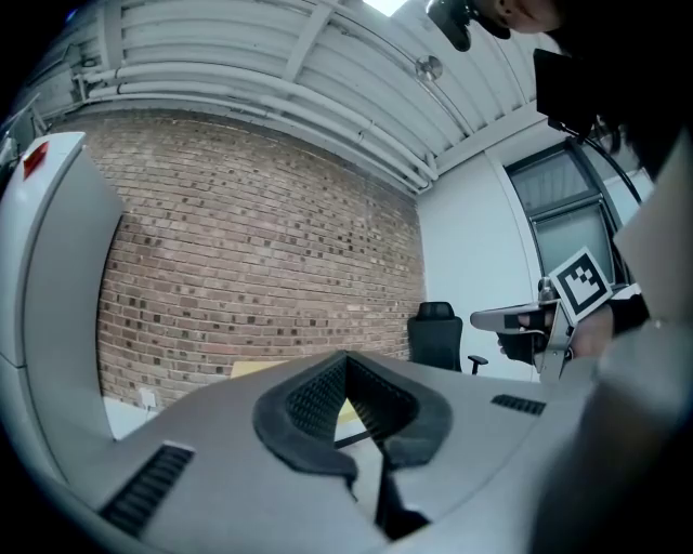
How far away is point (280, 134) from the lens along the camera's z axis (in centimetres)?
114.5

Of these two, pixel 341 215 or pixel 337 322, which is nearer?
pixel 337 322

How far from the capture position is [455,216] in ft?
5.296

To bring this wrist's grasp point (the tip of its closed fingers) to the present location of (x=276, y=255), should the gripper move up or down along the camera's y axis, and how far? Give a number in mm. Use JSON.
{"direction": "up", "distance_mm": 168}

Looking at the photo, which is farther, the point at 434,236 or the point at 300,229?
the point at 434,236

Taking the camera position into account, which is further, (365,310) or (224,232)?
(365,310)

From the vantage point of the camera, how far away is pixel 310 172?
1.234 meters

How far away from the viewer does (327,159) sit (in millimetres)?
1369

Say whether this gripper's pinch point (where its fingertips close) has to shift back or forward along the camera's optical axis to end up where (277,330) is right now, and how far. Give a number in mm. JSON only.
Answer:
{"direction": "forward", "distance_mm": 798}

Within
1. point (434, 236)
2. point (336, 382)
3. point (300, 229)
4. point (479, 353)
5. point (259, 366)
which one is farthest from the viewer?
point (434, 236)

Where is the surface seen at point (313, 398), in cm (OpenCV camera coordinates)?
(-1.6, 6.3, 7.0)

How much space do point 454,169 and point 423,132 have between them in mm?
614

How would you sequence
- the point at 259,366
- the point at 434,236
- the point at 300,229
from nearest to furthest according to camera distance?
1. the point at 259,366
2. the point at 300,229
3. the point at 434,236

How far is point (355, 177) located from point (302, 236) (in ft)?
3.004

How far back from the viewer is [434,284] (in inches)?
67.83

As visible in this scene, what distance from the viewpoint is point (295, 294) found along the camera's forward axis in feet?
3.298

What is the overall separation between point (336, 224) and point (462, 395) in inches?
51.56

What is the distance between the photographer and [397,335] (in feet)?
4.634

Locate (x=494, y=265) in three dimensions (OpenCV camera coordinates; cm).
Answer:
(142.8, -8.0, 123.7)

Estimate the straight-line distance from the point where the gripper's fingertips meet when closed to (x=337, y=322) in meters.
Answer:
1.059

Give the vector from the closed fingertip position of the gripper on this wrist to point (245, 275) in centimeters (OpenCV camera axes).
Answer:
(-58.7, -4.5, 75.6)

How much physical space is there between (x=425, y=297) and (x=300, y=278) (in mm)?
1415

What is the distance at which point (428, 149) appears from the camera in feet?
5.286

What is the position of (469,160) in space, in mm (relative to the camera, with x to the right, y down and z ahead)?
(1529, -1394, 1470)

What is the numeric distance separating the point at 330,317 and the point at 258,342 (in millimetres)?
492

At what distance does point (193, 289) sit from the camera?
0.698 metres

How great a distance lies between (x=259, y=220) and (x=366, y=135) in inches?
50.56
